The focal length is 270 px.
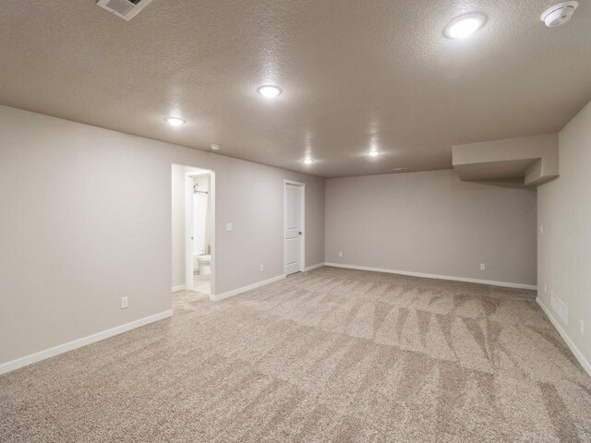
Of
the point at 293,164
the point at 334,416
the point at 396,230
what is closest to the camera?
the point at 334,416

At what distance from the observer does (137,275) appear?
11.4ft

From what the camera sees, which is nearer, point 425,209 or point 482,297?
point 482,297

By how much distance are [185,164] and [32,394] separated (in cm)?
289

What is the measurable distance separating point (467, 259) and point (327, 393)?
15.9 feet

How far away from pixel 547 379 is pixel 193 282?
5072 mm

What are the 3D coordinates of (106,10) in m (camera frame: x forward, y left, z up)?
(1.30, 0.89, 1.00)

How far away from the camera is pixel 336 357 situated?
270 centimetres

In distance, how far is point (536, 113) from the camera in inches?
105

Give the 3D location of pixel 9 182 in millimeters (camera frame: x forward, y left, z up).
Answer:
(2504, 2607, 358)

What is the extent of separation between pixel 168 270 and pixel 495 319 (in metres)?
4.46

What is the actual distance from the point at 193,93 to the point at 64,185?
5.92 ft

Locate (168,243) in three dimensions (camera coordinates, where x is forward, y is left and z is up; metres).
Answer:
(3.83, 1.77, -0.30)

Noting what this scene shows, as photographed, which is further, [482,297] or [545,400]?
[482,297]

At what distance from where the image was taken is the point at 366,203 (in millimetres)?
6840

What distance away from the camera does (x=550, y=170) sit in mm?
3297

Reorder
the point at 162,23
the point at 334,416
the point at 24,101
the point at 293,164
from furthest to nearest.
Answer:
1. the point at 293,164
2. the point at 24,101
3. the point at 334,416
4. the point at 162,23

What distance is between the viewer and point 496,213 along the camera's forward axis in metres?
5.33

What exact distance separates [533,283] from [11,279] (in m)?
7.50

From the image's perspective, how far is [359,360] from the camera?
2.64 m

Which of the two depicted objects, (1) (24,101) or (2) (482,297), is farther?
(2) (482,297)

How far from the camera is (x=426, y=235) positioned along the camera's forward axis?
20.0ft

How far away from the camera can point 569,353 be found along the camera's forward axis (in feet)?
8.95
